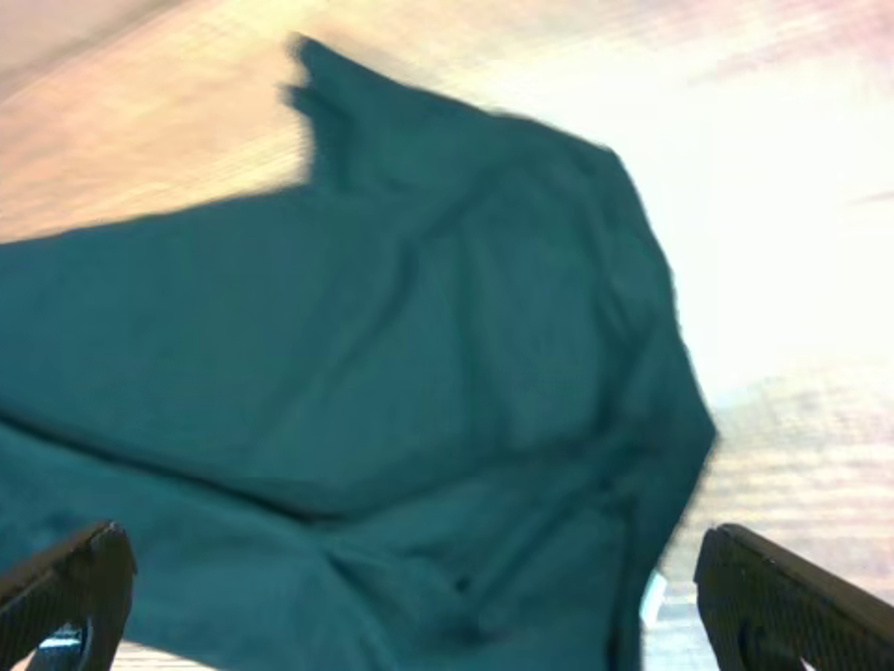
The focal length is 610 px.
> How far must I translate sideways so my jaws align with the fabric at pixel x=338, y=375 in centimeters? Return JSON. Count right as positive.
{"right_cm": -4.9}
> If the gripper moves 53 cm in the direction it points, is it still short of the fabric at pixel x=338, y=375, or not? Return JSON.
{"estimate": false}
